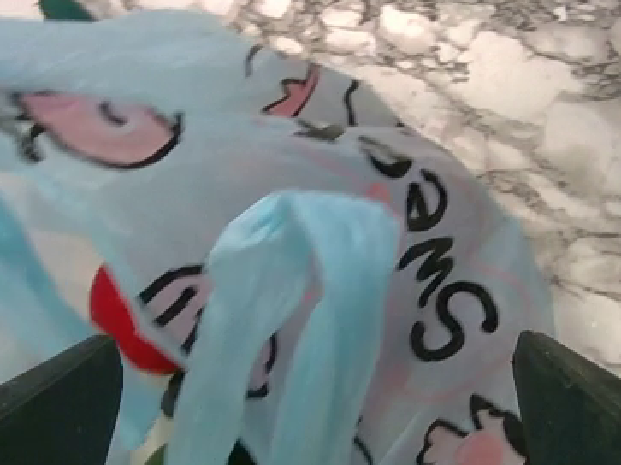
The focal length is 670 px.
point [577, 411] distance from viewpoint: 97 millimetres
point [611, 43] depth: 328 millimetres
point [183, 228] depth estimate: 177 millimetres
